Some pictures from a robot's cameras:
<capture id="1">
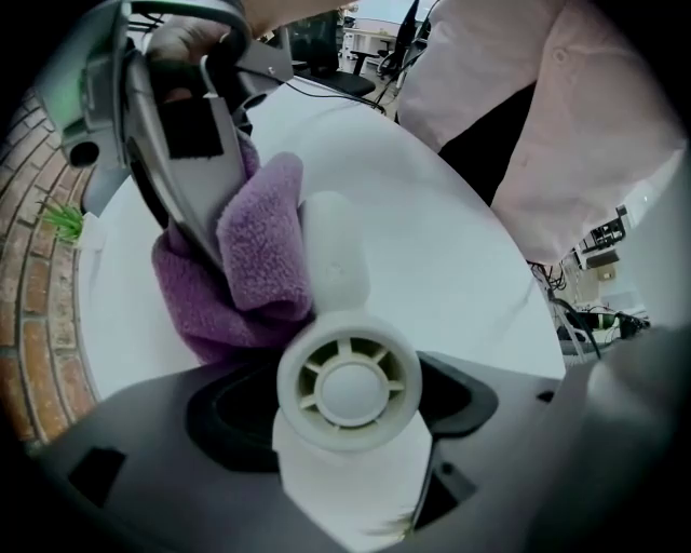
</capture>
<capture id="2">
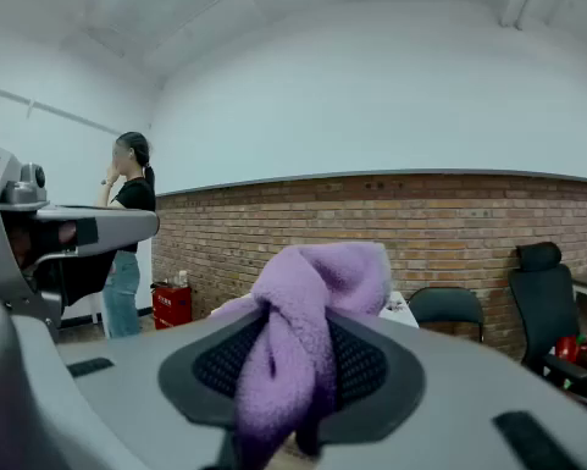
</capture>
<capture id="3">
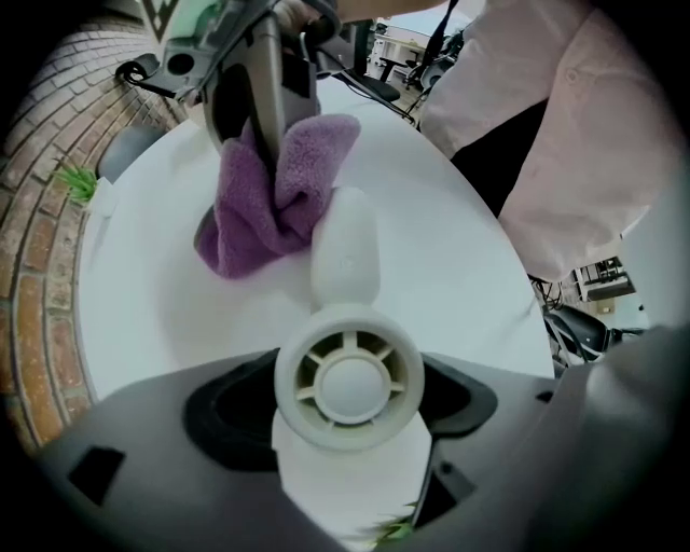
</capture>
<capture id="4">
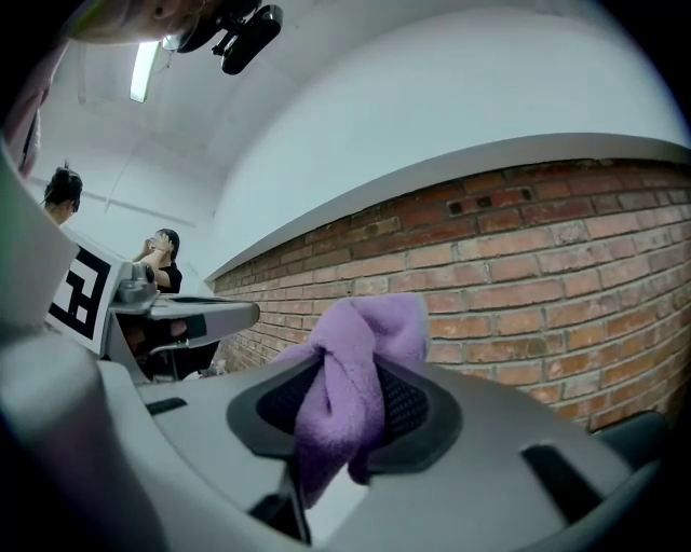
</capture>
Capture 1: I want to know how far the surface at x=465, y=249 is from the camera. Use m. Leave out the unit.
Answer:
0.138
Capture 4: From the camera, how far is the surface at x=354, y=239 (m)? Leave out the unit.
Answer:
0.533
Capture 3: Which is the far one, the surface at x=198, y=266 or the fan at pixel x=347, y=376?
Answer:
surface at x=198, y=266
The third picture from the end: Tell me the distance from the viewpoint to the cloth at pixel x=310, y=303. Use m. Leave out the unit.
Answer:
0.104
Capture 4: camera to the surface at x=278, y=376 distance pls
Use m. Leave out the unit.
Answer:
0.068
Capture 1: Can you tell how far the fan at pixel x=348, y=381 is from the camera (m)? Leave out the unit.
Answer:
0.077
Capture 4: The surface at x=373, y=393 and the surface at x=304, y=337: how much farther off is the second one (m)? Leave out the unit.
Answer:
0.505
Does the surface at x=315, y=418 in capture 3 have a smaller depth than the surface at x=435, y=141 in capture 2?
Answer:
Yes
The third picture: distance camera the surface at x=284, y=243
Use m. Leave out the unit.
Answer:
0.102
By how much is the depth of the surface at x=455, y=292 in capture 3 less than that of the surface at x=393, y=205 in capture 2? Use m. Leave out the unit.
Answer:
0.866
